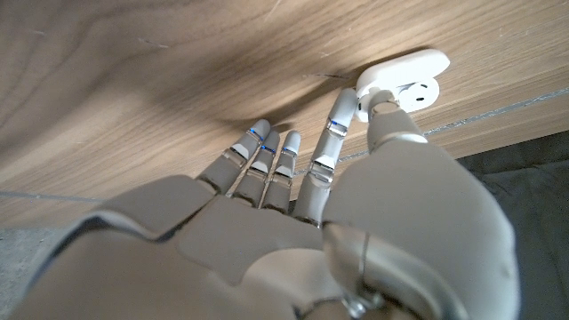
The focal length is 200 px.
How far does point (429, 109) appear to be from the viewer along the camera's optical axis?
0.710 ft

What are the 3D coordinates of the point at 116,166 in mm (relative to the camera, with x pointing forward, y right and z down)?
(212, -184, 0)

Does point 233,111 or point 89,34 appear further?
point 233,111

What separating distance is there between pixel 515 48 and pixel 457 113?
0.307 ft

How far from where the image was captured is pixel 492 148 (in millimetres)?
426

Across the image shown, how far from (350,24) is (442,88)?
13.0 centimetres

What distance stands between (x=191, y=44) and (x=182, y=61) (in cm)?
1.3

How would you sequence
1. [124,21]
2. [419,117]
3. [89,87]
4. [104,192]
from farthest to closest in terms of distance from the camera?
[104,192] → [419,117] → [89,87] → [124,21]

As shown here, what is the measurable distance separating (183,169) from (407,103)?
0.245m

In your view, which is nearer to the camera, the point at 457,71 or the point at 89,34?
the point at 89,34

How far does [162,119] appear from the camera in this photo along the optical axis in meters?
0.154

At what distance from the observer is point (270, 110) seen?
16.7 cm

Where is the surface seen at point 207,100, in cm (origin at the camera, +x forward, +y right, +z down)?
(14.3, -5.8, -4.5)

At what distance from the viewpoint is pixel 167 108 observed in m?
0.145

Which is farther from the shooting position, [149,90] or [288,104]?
[288,104]

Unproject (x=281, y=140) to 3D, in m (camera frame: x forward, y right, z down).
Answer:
(0.217, -0.007, -0.027)

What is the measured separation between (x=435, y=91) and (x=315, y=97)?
3.27 inches

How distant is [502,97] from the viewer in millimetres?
219

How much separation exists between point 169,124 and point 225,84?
65 mm

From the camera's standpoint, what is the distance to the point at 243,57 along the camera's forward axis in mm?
116

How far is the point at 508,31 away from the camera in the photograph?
133 mm

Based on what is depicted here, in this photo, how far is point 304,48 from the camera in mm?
118

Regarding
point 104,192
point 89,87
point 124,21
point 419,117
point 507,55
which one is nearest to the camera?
point 124,21
